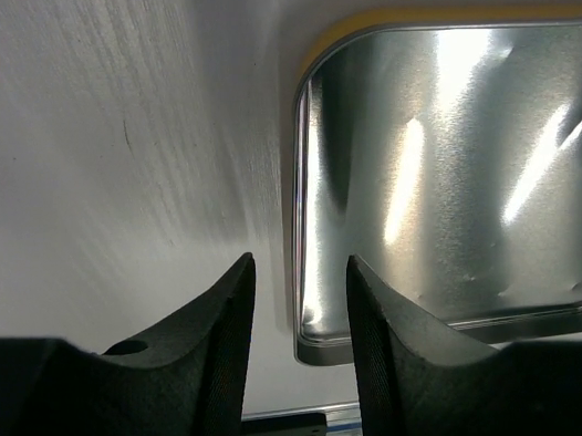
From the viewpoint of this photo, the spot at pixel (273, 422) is 0.350m away.
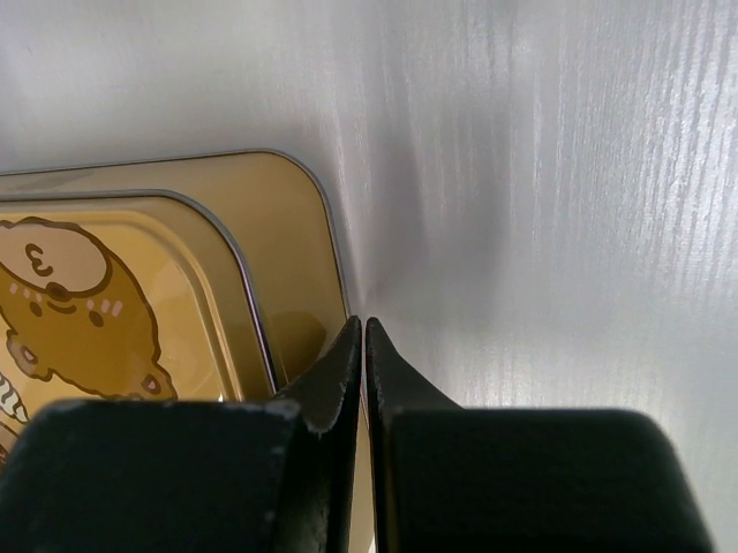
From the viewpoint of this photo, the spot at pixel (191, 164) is 0.139m away.
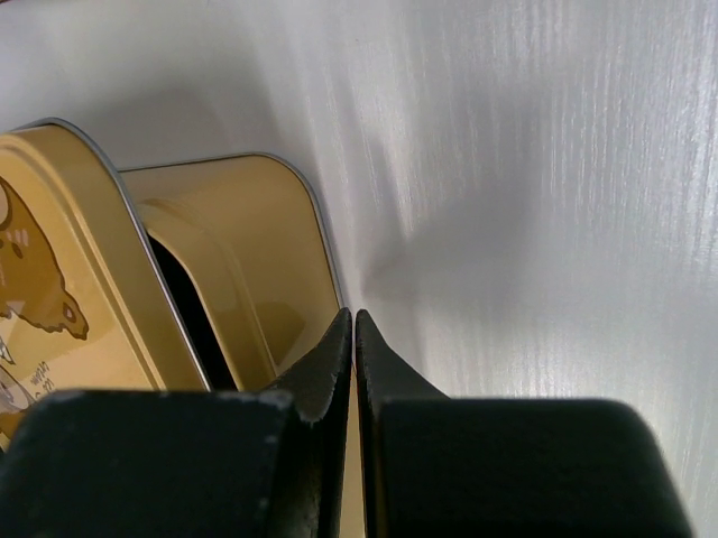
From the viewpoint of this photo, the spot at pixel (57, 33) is 0.163m away.
